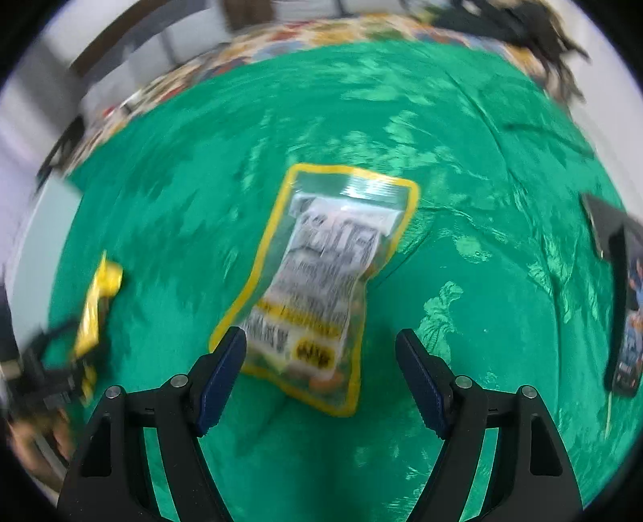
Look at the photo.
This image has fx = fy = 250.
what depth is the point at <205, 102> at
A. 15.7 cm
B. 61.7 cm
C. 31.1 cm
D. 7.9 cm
C. 31.1 cm
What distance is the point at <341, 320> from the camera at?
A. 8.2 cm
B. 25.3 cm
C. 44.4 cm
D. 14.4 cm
D. 14.4 cm
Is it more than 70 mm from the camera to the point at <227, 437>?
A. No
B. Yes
B. Yes
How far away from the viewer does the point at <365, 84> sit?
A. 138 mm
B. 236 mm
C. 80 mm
B. 236 mm
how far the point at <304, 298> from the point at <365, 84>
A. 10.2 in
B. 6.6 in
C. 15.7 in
A. 10.2 in
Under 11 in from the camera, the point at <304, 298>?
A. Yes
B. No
A. Yes
